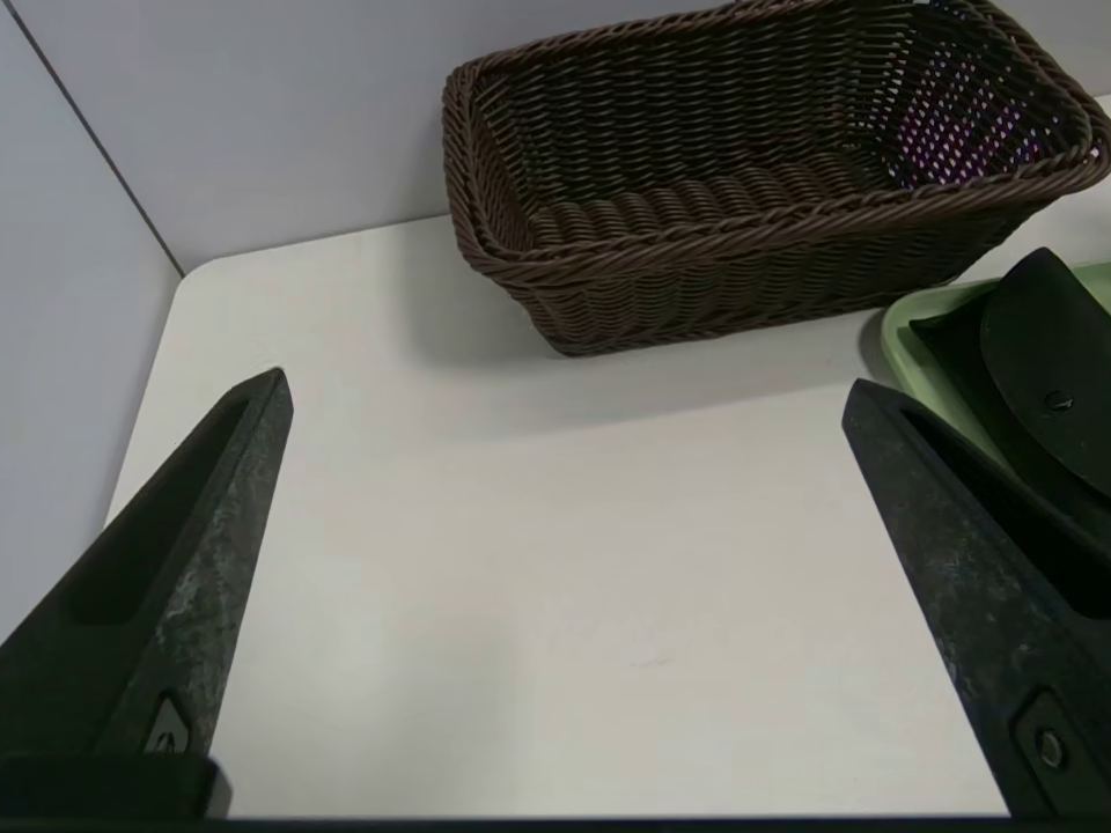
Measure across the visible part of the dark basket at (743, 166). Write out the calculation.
True size ~ 29.6 cm
Edges: (452, 218), (1095, 103)
Size in pixels = sqrt((1095 - 452)**2 + (218 - 103)**2) = 653 px
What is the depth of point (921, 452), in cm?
9.6
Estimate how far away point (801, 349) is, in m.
0.401
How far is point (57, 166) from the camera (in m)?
0.432
